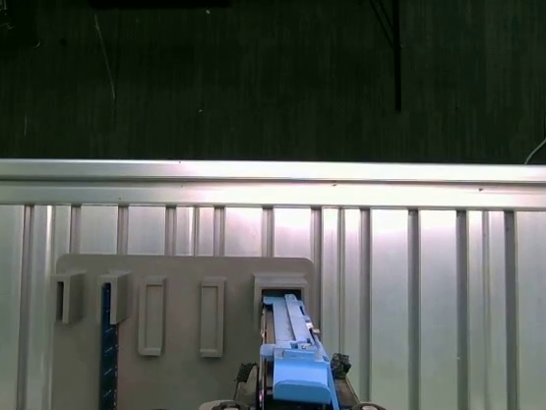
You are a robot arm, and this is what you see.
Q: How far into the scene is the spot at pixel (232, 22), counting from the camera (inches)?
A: 44.9 in.
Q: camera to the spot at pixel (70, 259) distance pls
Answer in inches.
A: 12.0 in.
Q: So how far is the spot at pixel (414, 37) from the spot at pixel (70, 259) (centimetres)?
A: 114.2 cm.
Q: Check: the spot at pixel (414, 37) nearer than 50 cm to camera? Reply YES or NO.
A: NO.
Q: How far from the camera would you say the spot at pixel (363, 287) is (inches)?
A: 12.5 in.
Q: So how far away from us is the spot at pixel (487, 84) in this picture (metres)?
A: 1.137 m.
